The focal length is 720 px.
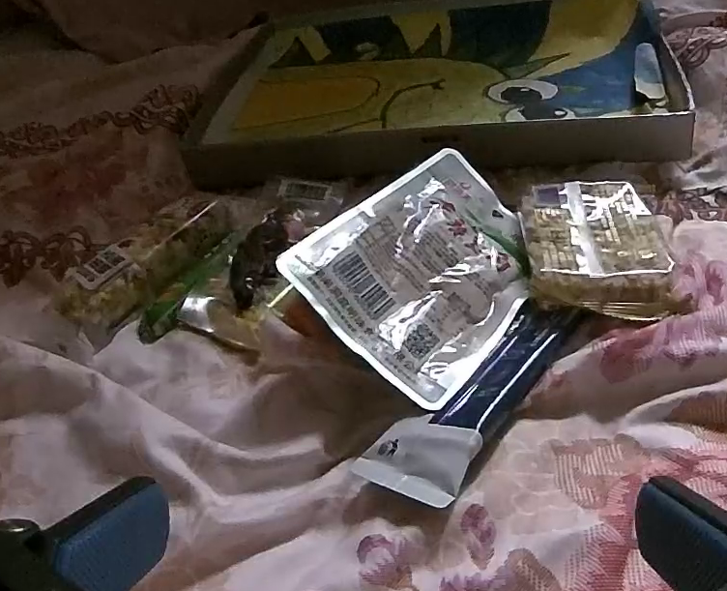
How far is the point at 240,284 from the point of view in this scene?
38.1cm

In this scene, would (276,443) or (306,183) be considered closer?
(276,443)

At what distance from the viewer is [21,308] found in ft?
1.357

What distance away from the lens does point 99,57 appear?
73.7 centimetres

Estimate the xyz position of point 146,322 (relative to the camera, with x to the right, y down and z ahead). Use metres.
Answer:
(-0.120, 0.015, 0.388)

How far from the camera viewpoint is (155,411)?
0.311 meters

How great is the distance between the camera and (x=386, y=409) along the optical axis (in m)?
0.317

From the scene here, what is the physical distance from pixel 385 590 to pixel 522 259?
0.205m

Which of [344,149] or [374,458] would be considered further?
[344,149]

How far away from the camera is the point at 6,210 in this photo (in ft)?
1.681

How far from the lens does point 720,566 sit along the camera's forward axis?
9.1cm

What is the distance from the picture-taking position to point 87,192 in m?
0.497

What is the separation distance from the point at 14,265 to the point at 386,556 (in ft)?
1.109

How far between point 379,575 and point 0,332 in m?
0.270

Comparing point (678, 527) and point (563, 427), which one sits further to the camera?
point (563, 427)

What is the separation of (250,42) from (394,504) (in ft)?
1.636

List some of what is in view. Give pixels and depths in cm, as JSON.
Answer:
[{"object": "silver foil pouch", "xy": [408, 276], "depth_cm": 34.8}, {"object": "peanut pack", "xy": [123, 271], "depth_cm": 38.4}, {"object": "shallow box", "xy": [442, 77], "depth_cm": 57.9}, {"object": "blue stick packet", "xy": [471, 401], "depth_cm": 30.6}]

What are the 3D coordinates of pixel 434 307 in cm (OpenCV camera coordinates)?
(3.4, 0.5, 34.4)
